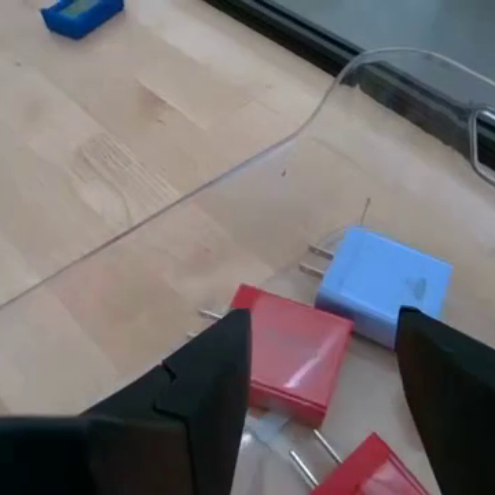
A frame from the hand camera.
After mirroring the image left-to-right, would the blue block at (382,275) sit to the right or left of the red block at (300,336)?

left

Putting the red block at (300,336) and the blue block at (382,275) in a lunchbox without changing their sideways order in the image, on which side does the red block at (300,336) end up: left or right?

left

